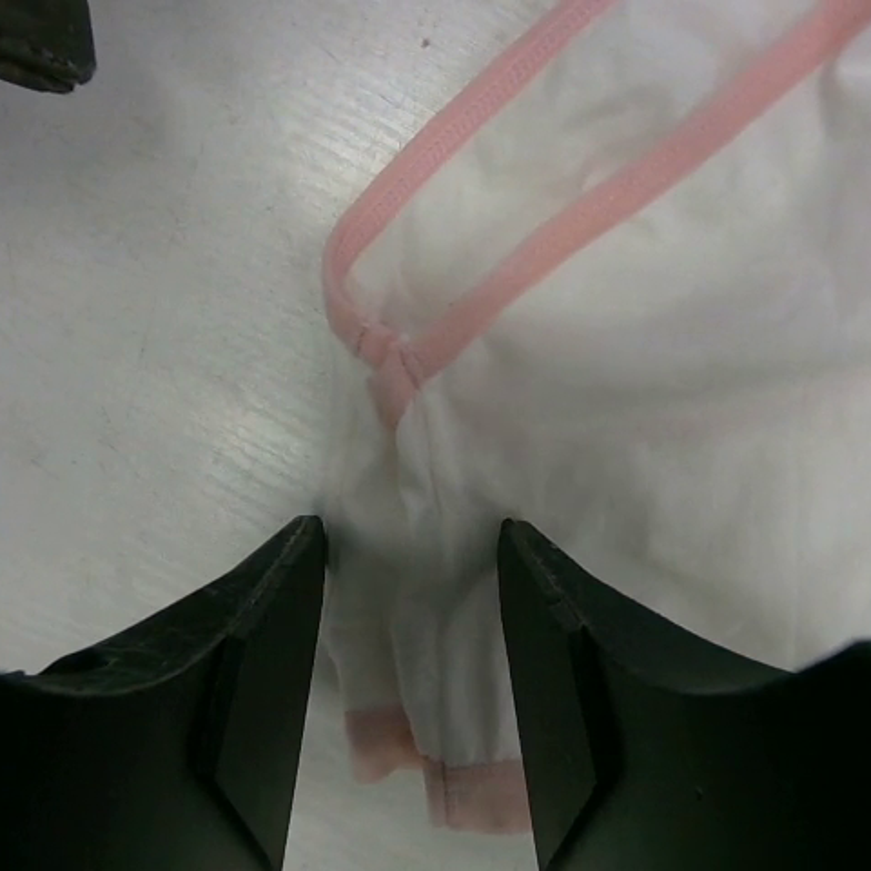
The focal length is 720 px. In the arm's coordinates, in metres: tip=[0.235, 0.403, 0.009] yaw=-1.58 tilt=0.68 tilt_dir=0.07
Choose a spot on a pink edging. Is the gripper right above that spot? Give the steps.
Pink edging: at (405, 363)
Where the gripper would land: (398, 521)
Error right in the image ≈ 0.001 m
Error up in the image ≈ 0.033 m
Image right, in the arm's axes = (cos(yaw), sin(yaw)) = (cos(-1.58), sin(-1.58)) = (-0.009, -1.000)
Image up, in the arm's axes = (-sin(yaw), cos(yaw)) = (1.000, -0.009)
Move = error right · image right + error up · image up = 0.001 · (-0.009, -1.000) + 0.033 · (1.000, -0.009) = (0.033, -0.001) m
Target = tip + move = (0.235, 0.403) + (0.033, -0.001) = (0.268, 0.402) m
Length of the move = √(0.033² + (-0.001)²) = 0.033 m
Lined up (within 0.02 m)? 0.033 ≥ 0.02, so no
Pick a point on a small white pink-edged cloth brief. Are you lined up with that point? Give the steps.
Small white pink-edged cloth brief: at (663, 298)
Where the gripper would land: (398, 521)
Error right in the image ≈ 0.052 m
Error up in the image ≈ 0.046 m
Image right, in the arm's axes = (cos(yaw), sin(yaw)) = (cos(-1.58), sin(-1.58)) = (-0.009, -1.000)
Image up, in the arm's axes = (-sin(yaw), cos(yaw)) = (1.000, -0.009)
Move = error right · image right + error up · image up = 0.052 · (-0.009, -1.000) + 0.046 · (1.000, -0.009) = (0.046, -0.052) m
Target = tip + move = (0.235, 0.403) + (0.046, -0.052) = (0.281, 0.351) m
Length of the move = √(0.046² + (-0.052)²) = 0.069 m
Lined up (within 0.02 m)? 0.069 ≥ 0.02, so no
